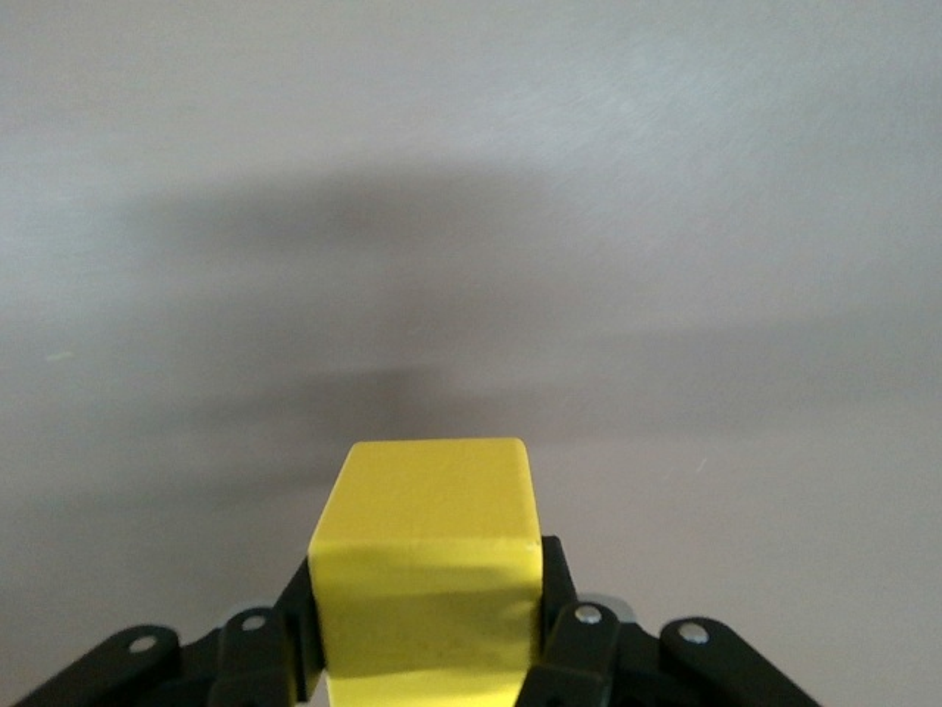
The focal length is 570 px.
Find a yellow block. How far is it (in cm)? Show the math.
Pixel: (427, 556)
Edge pixels: (311, 572), (540, 572)
Size in the image = 540 − 311 = 229 px
Real size ≈ 4.9 cm
Distance from the camera = focal length × real size / size in the image = 570 × 4.9 / 229 = 12.2 cm
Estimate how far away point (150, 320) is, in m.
0.26
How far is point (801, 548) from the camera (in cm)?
28.7
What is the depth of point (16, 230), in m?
0.25
